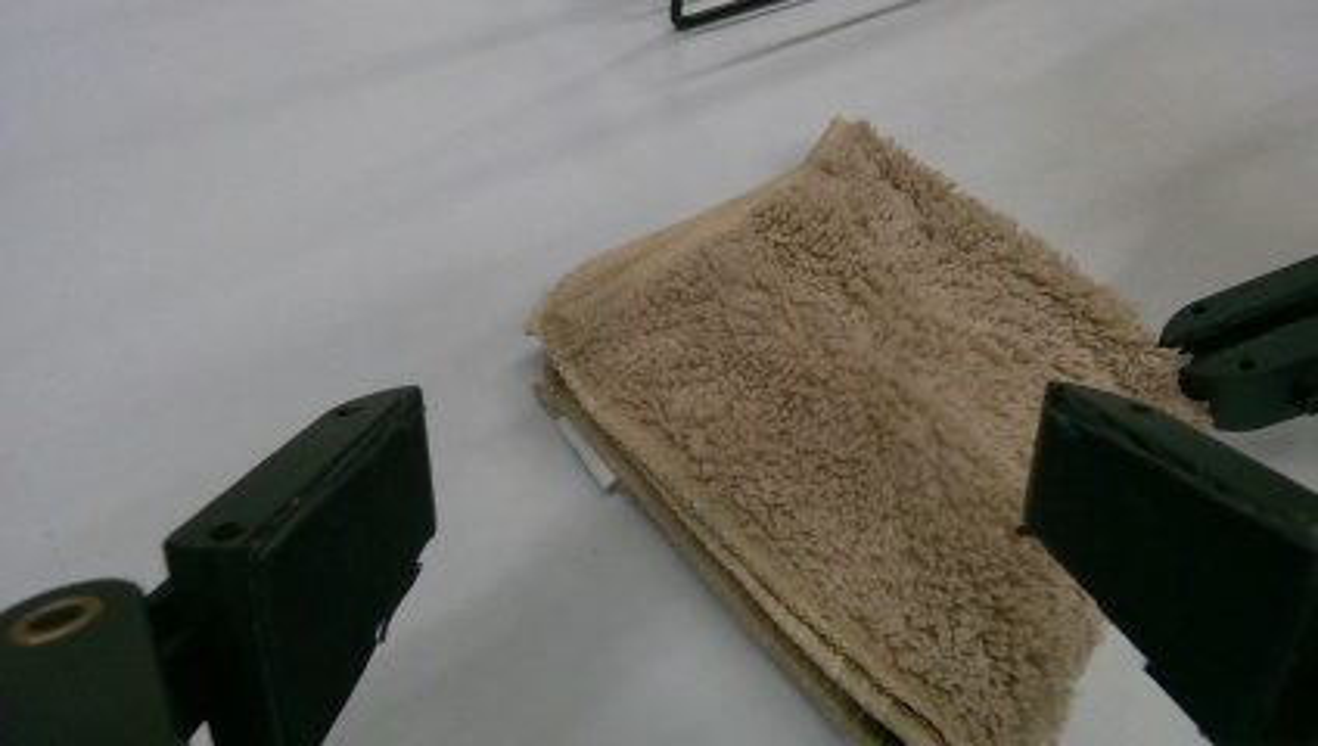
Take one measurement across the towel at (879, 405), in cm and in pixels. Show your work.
Real size: about 13.0 cm
Edge pixels: (699, 214), (1096, 635)
Apparent size = sqrt((1096 - 699)^2 + (635 - 214)^2) = 579 px
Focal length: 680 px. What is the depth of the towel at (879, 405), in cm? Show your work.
Depth = focal length * real size / apparent size = 680 * 13.0 / 579 = 15.3 cm
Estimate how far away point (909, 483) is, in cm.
14.2
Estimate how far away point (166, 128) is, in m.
0.19
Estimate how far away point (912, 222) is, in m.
0.18
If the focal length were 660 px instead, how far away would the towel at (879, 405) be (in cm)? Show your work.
Depth = focal length * real size / apparent size = 660 * 13.0 / 579 = 14.8 cm
